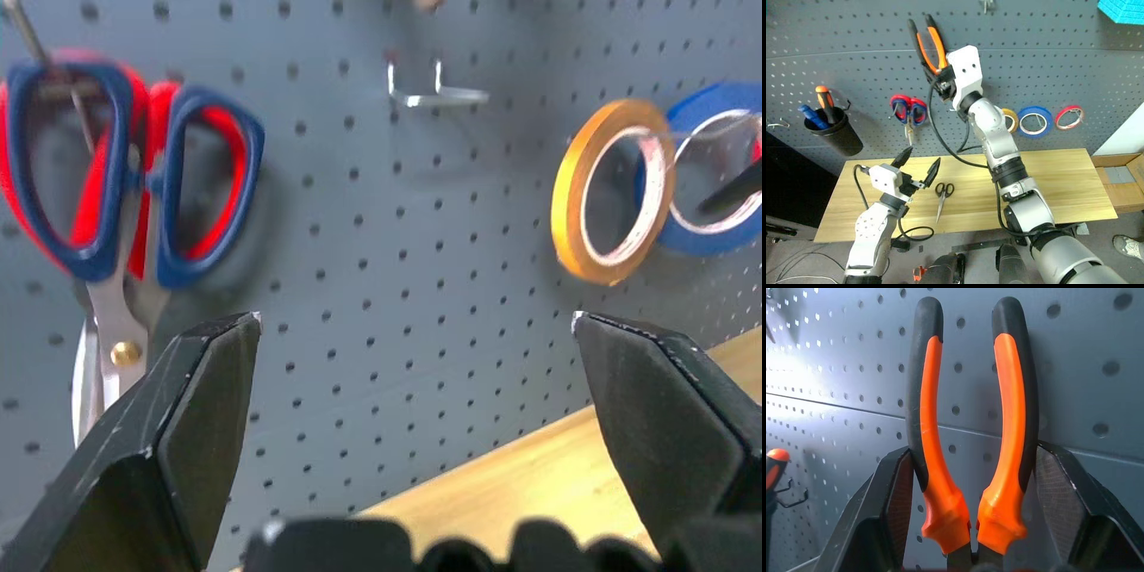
Question: Estimate the real-world distance between pixel [435, 149] and pixel [367, 157]. No need to be exact.
Answer: Best guess: 4 cm.

Question: Work out how far pixel [330, 95] is from pixel [405, 548]. No need to be exact.
Answer: Roughly 23 cm in a straight line.

Question: the depth at pixel [431, 281]? No need to be exact.
Answer: 31 cm.

Question: What's the z-distance of pixel [670, 25] from the camera? No need to be exact.
Answer: Pixel [670, 25] sits about 33 cm away.

Question: depth of pixel [405, 548]
No need to be exact.
Answer: Depth: 5 cm.

Question: Is the separation between pixel [330, 95] and the camera under 10 cm? True or false?
Answer: False.

Question: Camera-to-pixel [367, 157] range? No need to be exact.
Answer: Its depth is about 26 cm.

Question: What is the distance between pixel [230, 414] and pixel [431, 281], measured point to point? No need to be exact.
Answer: I'd say 24 cm.

